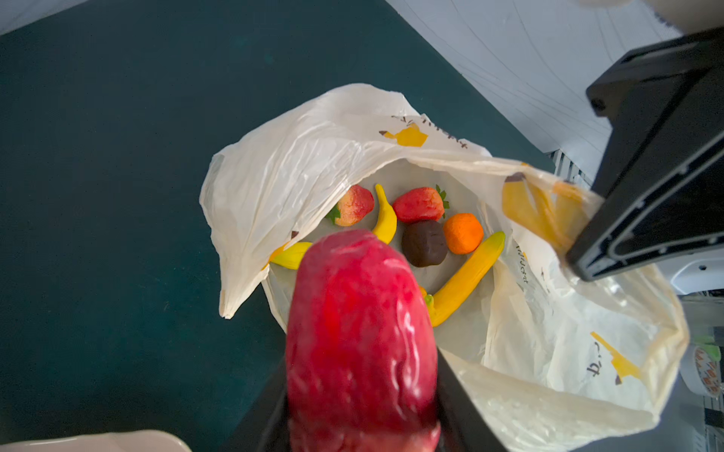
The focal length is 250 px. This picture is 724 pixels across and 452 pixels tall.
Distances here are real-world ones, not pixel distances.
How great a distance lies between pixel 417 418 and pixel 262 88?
1.312ft

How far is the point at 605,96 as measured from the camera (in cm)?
13.5

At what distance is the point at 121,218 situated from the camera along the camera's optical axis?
0.26 m

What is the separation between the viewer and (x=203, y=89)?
12.85 inches

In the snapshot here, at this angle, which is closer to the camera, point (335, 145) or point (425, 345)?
point (425, 345)

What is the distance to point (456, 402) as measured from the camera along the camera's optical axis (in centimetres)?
6.1

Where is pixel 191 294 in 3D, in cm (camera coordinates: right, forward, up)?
(-17.5, 26.4, -7.1)

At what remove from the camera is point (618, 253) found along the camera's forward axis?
0.352 ft

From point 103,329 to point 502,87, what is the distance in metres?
0.73

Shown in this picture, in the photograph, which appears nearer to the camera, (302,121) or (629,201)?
(629,201)

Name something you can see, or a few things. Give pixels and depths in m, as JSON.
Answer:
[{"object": "red strawberry", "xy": [360, 332], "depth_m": 0.066}]

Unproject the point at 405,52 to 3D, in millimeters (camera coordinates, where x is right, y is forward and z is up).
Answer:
(90, 492, 309)

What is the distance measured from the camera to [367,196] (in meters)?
0.35

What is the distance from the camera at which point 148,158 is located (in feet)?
0.93

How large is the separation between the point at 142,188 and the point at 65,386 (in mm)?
176

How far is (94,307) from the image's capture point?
234 mm

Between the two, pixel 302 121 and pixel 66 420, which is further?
pixel 66 420

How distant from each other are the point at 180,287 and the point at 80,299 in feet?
0.26
